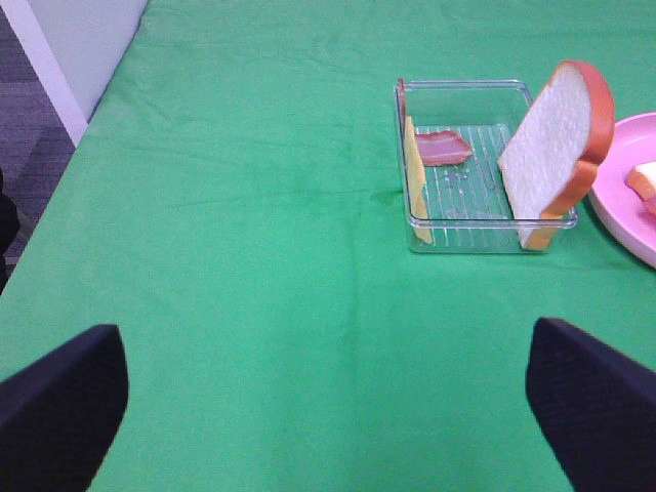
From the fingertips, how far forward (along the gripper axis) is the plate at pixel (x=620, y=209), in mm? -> 326 mm
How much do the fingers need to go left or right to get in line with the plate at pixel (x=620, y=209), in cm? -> Right by 26.8 cm
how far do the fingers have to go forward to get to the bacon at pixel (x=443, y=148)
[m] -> 0.407 m
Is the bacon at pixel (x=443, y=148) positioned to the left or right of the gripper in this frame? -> Right
